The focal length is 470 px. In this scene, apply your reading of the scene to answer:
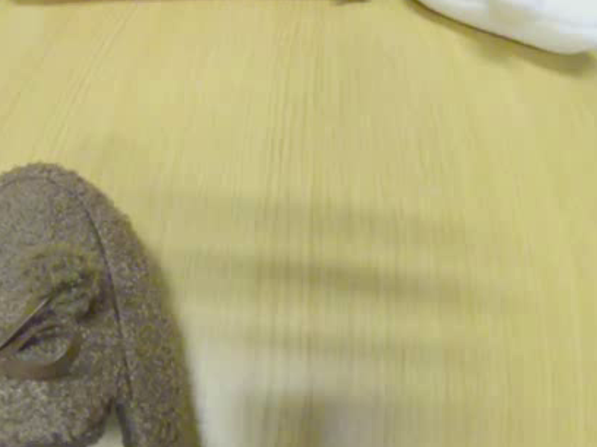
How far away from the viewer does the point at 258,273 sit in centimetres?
21.8

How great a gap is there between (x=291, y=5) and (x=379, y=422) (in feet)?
1.106

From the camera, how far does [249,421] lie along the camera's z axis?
0.182 meters

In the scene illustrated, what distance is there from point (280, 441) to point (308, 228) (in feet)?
0.382

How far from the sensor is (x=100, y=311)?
13.8 cm

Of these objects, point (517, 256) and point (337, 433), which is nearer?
point (337, 433)

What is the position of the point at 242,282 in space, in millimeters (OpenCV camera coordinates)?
(-26, 31, 215)

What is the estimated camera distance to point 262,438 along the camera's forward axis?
0.179 meters

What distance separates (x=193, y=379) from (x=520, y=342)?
0.162m

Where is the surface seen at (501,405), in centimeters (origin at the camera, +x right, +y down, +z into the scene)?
(10.0, 9.7, 19.7)

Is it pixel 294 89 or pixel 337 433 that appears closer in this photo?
pixel 337 433

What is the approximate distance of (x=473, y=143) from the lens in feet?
0.917

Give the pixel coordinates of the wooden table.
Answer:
(429, 234)

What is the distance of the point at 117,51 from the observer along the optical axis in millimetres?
290

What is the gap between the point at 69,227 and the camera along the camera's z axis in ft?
0.503

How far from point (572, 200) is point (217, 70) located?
0.806 ft

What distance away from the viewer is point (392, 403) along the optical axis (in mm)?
193
